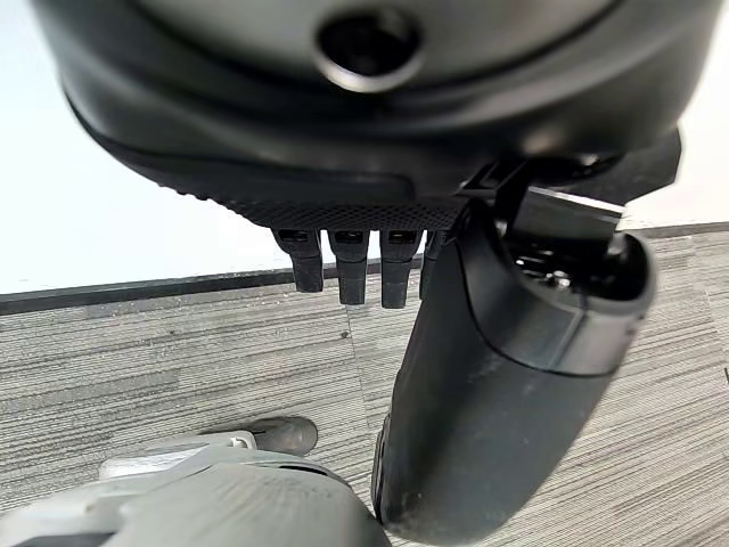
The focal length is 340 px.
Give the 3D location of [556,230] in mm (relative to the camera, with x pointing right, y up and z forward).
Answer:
(31, 10, 62)

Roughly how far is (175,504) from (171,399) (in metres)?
0.51

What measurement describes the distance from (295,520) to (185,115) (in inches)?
4.22

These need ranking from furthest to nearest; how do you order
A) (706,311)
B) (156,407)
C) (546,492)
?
(706,311), (546,492), (156,407)

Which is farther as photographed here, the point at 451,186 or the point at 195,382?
the point at 195,382

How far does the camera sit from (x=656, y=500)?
2.363 ft

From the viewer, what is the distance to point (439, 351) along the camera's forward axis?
70mm

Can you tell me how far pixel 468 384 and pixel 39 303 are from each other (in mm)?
681

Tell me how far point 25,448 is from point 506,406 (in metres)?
0.67

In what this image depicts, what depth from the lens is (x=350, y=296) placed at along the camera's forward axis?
183 millimetres

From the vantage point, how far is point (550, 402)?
6.1 cm

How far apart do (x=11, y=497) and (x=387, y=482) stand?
0.63m

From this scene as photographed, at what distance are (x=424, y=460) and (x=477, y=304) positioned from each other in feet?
0.14

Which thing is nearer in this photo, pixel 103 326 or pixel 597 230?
pixel 597 230

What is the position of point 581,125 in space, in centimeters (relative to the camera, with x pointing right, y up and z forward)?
(2.9, 2.3, 5.0)

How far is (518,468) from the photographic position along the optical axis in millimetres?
72

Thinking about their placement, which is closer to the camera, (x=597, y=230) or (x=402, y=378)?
(x=597, y=230)

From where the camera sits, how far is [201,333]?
560 mm

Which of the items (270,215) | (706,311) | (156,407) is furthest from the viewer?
(706,311)

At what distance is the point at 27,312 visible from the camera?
0.50 m

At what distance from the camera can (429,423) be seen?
0.250 feet

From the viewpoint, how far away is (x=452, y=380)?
0.07 meters

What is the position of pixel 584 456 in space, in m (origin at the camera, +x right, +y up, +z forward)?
(0.402, -0.337, 0.690)
